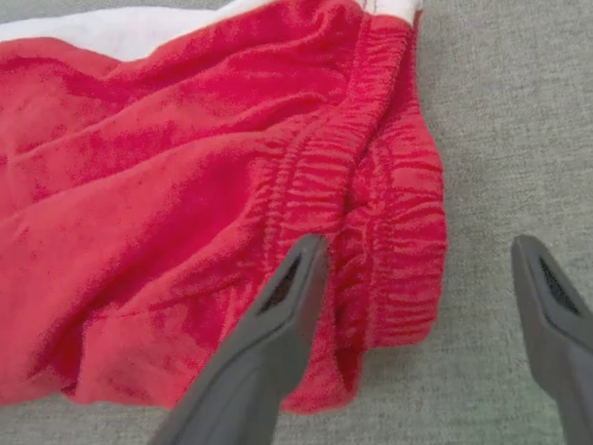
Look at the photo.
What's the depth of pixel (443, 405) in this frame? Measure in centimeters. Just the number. 12.3
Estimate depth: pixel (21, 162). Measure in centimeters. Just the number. 19.2
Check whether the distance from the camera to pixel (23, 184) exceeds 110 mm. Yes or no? yes
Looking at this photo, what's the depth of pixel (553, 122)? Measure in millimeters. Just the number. 138
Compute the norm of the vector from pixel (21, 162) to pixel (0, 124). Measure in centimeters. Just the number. 3.5
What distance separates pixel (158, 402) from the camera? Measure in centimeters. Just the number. 14.5
